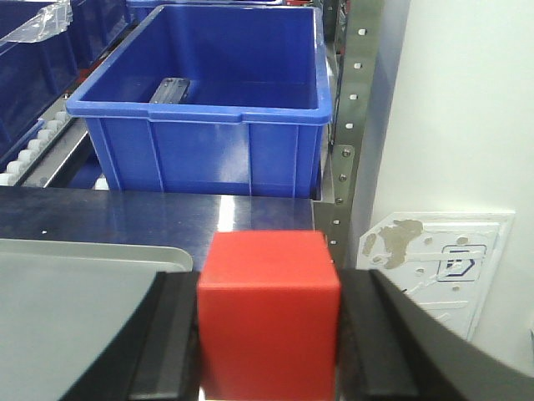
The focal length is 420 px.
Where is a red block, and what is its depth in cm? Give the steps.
Pixel: (269, 310)
Edges: (198, 315), (338, 315)
Span in pixels = 338 − 198 = 140 px
True span ≈ 3.3 cm
Distance from the camera = focal length × true span / span in pixels = 420 × 3.3 / 140 = 9.9 cm
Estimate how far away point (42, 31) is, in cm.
73.6
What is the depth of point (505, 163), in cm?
79.0
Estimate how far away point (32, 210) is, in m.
0.569
